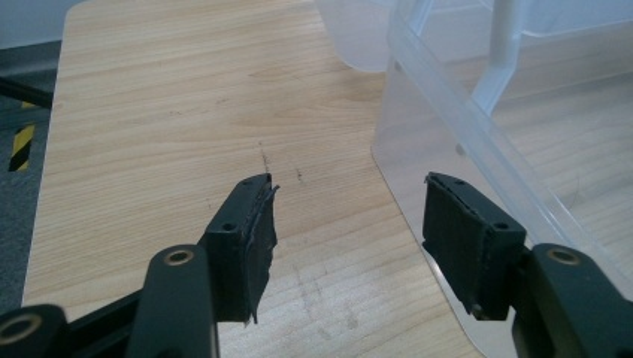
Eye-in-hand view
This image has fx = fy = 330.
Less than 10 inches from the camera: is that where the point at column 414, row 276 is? yes
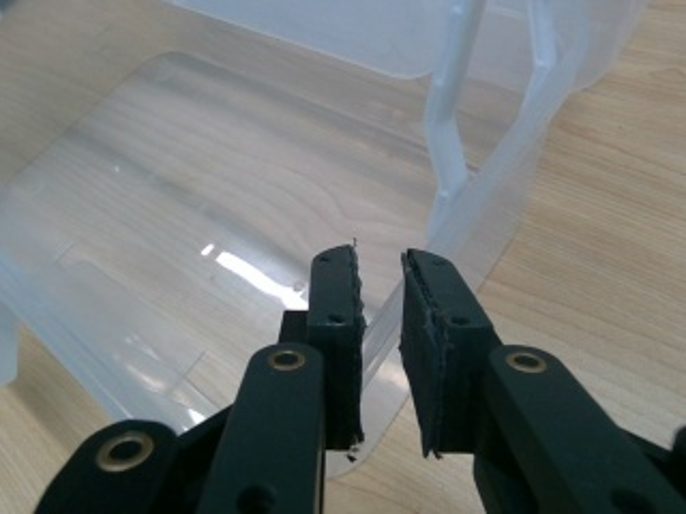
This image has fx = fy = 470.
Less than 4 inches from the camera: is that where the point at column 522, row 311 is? no
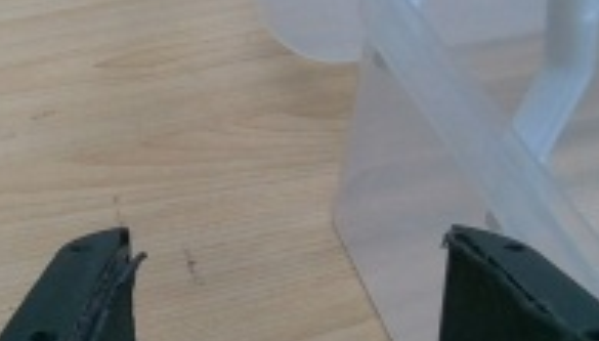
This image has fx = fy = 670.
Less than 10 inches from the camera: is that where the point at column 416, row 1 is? yes
